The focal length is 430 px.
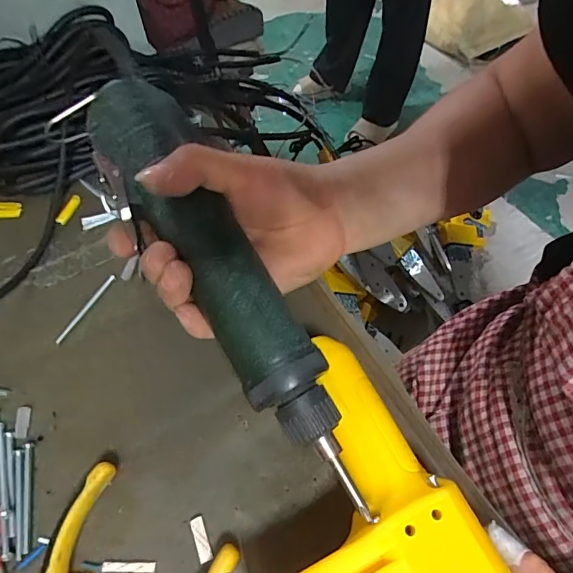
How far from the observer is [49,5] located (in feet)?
1.567

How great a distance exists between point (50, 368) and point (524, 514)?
34.7 centimetres

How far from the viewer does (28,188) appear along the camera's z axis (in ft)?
1.337

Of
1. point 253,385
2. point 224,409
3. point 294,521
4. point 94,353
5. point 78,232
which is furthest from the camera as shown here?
point 78,232

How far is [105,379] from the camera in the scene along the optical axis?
11.73 inches

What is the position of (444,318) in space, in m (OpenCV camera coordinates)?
(0.426, 0.088, 1.133)

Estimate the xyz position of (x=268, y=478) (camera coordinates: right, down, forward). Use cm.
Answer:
(-1.1, 11.5, 25.1)

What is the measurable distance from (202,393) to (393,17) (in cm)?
145.2

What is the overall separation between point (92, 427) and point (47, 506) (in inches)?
1.90

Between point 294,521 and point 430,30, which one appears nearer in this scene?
point 294,521

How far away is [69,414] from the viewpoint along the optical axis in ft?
0.933

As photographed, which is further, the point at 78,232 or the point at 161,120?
the point at 78,232

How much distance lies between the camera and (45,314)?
332 millimetres

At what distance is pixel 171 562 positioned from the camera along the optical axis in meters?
0.229

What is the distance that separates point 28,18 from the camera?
1.538 ft

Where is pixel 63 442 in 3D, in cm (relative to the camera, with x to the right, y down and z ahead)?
(-13.8, 9.8, 27.3)

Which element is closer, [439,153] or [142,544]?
[142,544]

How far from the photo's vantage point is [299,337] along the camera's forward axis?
0.673 ft

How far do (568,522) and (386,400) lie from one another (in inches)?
5.74

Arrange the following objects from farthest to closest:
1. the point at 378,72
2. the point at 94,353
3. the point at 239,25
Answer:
the point at 378,72
the point at 239,25
the point at 94,353

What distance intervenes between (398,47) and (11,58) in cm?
127.6

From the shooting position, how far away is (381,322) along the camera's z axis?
1.096 metres

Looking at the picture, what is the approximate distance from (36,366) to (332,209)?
228 millimetres
